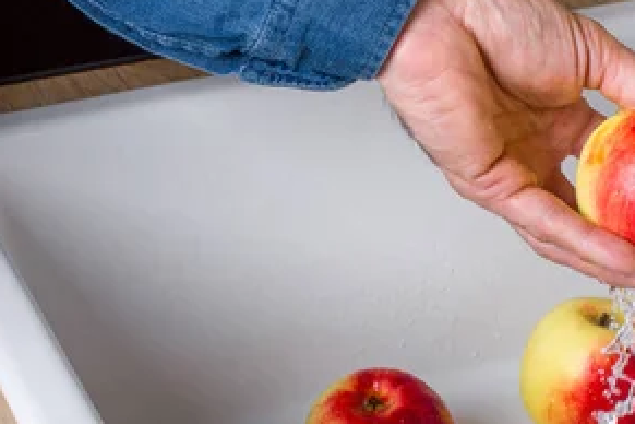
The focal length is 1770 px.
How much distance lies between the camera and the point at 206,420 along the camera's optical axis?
1043 millimetres

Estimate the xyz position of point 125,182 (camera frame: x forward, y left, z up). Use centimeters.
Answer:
(101, 11, 2)

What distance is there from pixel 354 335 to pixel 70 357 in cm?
18

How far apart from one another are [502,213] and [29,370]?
0.27 m

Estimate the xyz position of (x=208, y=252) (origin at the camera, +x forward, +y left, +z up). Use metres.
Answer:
(1.03, 0.06, -0.02)

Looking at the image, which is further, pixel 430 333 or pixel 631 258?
pixel 430 333

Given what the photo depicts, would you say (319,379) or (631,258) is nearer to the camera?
(631,258)

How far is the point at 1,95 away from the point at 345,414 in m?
0.28

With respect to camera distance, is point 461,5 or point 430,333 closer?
point 461,5

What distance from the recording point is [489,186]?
89cm

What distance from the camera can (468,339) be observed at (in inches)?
42.5

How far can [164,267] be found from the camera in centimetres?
103

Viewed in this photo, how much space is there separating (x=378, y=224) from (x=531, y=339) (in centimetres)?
12

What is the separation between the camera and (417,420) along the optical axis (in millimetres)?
933

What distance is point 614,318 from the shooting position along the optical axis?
3.25 feet

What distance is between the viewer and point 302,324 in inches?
41.7

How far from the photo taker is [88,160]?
99 centimetres

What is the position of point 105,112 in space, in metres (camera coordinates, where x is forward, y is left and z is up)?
(0.99, 0.12, 0.06)

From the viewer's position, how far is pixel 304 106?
1.03m

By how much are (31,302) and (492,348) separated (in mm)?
366

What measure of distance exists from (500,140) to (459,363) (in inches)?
8.8
